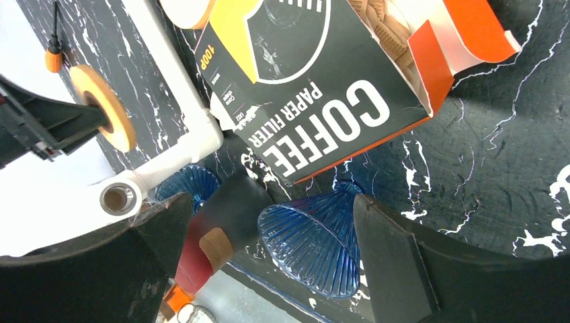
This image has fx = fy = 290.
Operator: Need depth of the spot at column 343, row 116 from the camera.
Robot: approximately 6.9 inches
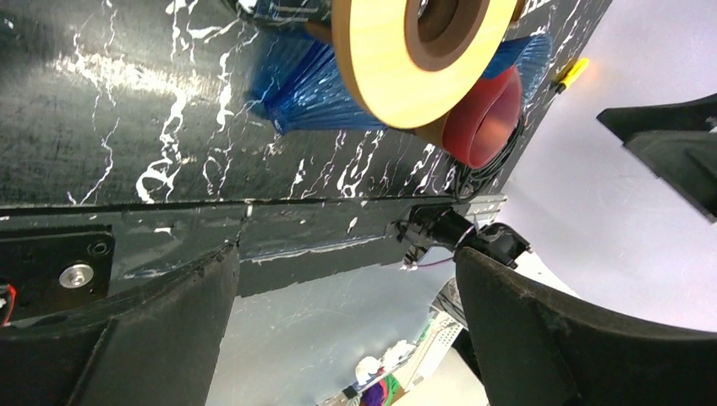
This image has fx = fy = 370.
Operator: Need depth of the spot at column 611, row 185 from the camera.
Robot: approximately 27.8 inches
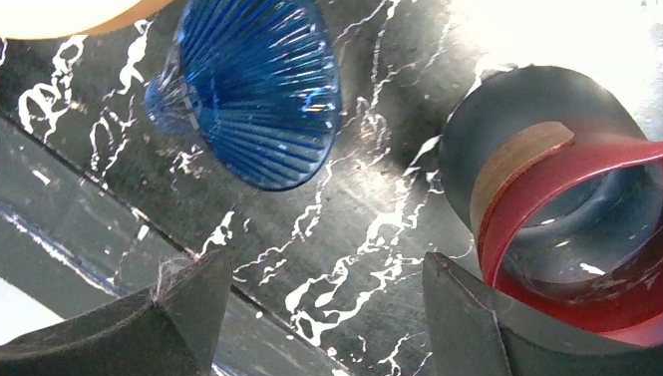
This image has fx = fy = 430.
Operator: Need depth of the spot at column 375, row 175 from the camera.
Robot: approximately 9.6 inches
